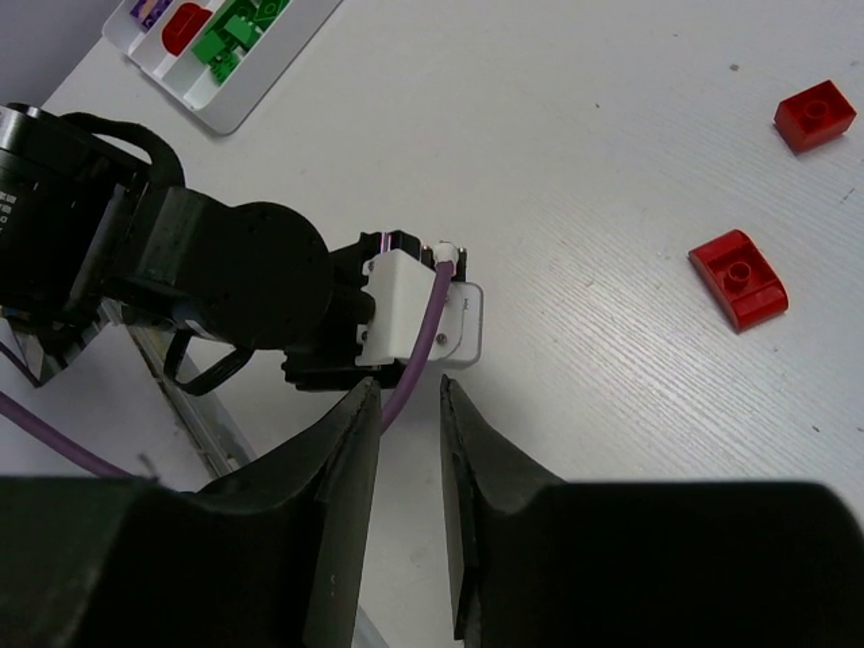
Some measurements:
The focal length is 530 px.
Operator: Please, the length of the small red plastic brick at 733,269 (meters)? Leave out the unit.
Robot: 0.059
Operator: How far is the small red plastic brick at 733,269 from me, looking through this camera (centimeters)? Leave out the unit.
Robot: 34.0
